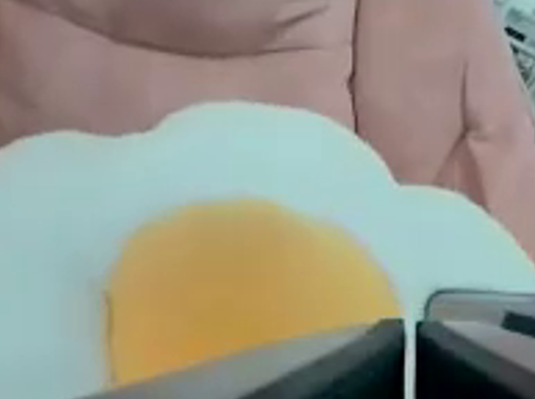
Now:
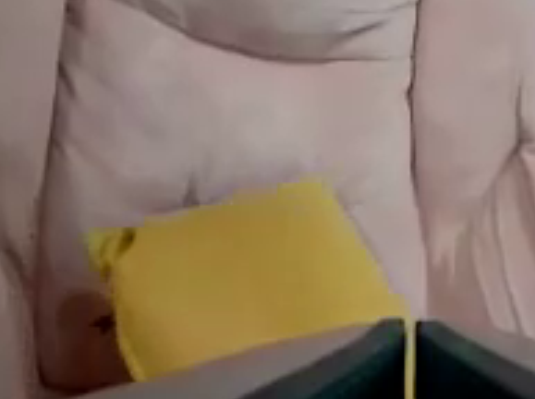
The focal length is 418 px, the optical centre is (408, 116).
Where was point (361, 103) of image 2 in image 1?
[300, 97]
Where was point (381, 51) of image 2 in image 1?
[319, 39]
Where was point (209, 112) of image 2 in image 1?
[138, 119]
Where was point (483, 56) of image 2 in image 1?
[426, 42]
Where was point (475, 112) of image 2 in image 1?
[418, 100]
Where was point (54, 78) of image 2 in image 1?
out of view
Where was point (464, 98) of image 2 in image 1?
[407, 86]
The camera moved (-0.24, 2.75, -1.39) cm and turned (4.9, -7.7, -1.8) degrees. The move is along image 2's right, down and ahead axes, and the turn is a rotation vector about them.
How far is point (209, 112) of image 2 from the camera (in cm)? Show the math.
Same point in image 1: (138, 119)
Lens distortion: too large to triangulate
Depth by eye ≈ 34.5 cm
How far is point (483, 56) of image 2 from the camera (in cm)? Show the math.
Same point in image 1: (426, 42)
Lens distortion: small
Without the rotation = (426, 42) rotated by (-4.9, 7.7, 1.8) degrees = (484, 79)
Shift in y = 79 − 56 = 23 px
Pixels from centre = 79 − 116 = -37 px
Depth = (focal length × move down − pixels from centre × move ahead) ÷ shift = (418 × 2.75 − (-37) × (-1.39)) ÷ 23 = (1149.5 − 51.43) ÷ 23 = 1098.07 ÷ 23 = 47.7 cm
